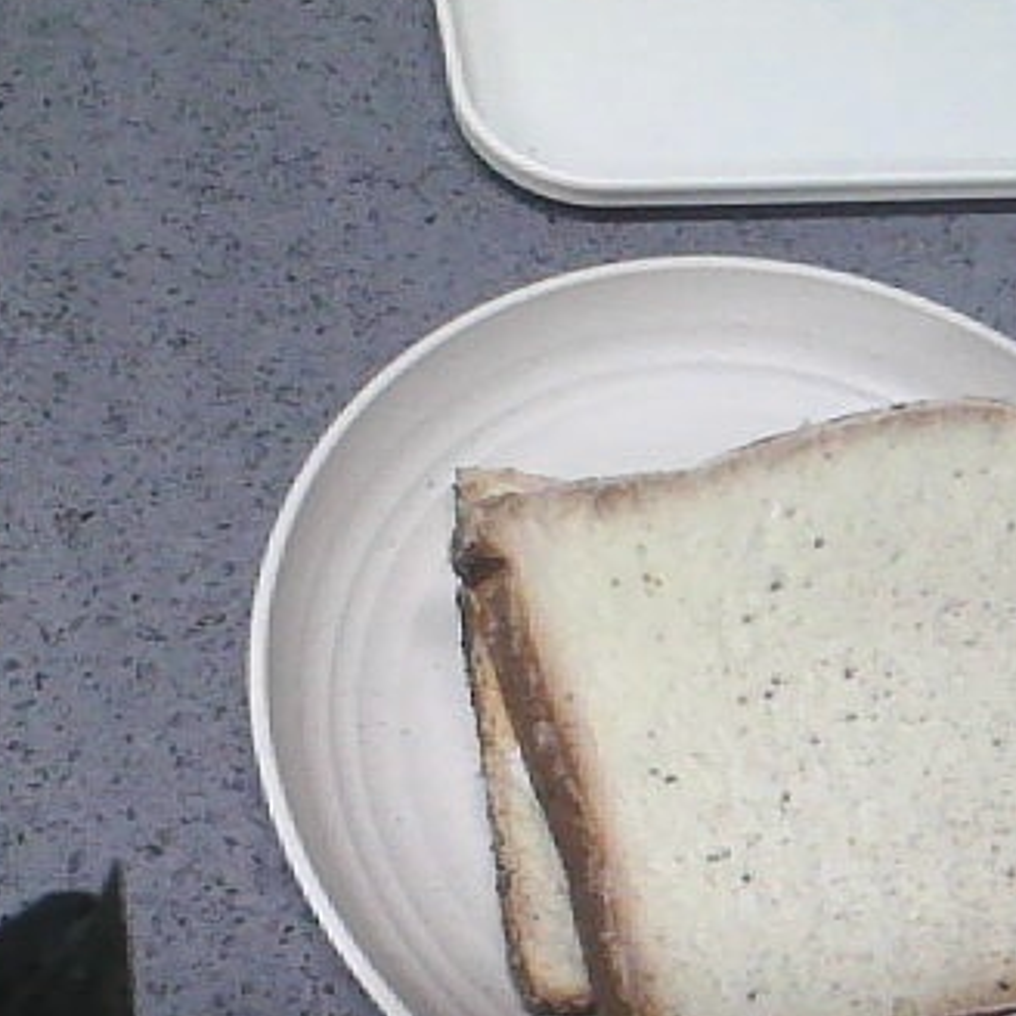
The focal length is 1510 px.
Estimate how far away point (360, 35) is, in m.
0.389
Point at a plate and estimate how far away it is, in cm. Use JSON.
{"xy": [648, 363], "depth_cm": 33.6}
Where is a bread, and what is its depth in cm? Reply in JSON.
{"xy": [856, 683], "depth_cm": 25.8}
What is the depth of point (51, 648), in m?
0.292
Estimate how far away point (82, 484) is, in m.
0.311
